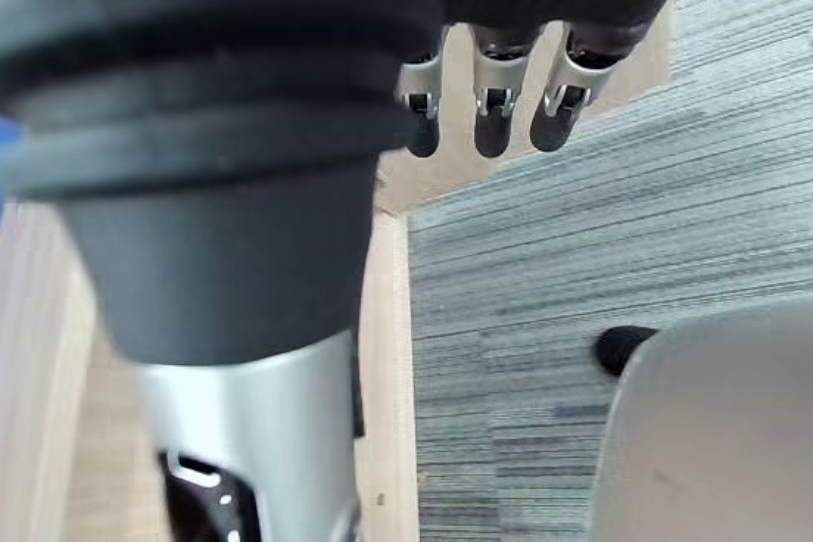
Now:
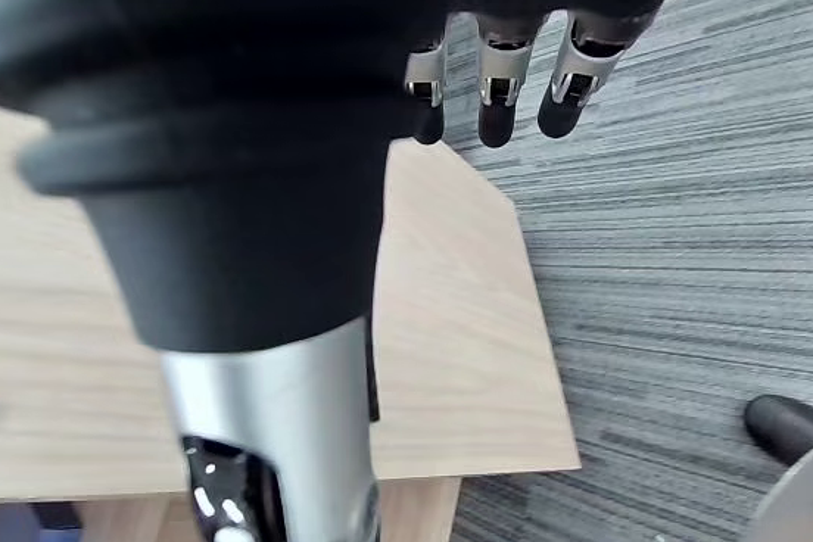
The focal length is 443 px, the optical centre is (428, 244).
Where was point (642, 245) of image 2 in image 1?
[544, 213]
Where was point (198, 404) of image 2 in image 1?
on the gripper
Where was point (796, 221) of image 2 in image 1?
[672, 161]
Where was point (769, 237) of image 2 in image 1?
[654, 180]
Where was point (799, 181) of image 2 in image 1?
[664, 126]
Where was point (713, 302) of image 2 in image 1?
[623, 251]
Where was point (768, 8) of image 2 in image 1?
out of view
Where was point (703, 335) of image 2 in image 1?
[623, 284]
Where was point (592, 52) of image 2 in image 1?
on the gripper
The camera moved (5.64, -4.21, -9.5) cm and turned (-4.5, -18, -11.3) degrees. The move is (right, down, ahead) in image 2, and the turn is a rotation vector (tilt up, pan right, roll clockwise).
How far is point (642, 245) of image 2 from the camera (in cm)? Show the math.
Match in image 1: (544, 213)
Lens distortion: small
Without the rotation = (544, 213) rotated by (4.5, 18, 11.3) degrees = (721, 213)
Shift in x = 721 − 642 = 79 px
Pixels from centre = 721 − 428 = 293 px
Depth = (focal length × move right − pixels from centre × move ahead) / shift = (443 × 5.64 − 293 × (-9.5)) / 79 = (2498.52 − (-2783.5)) / 79 = 5282.02 / 79 = 66.9 cm
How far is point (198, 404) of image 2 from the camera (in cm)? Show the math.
Match in image 1: it moves with the camera, so can't triangulate
Depth by eye ≈ 5.8 cm
